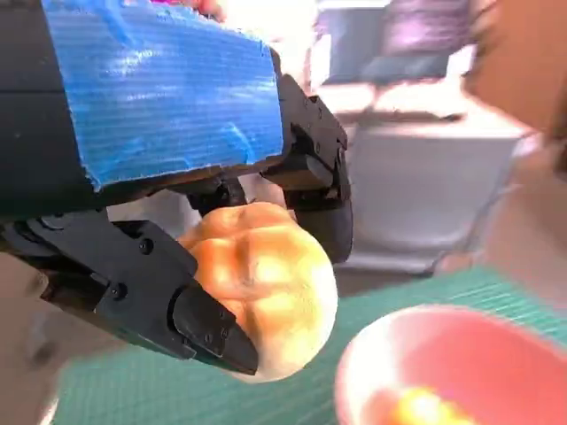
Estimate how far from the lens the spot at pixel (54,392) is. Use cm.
34.1
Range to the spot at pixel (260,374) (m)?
0.123
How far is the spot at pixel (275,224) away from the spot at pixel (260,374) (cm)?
5.4
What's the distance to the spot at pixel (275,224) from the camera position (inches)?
5.1
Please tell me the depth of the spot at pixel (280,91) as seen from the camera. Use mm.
90
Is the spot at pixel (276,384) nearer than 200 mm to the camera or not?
No.
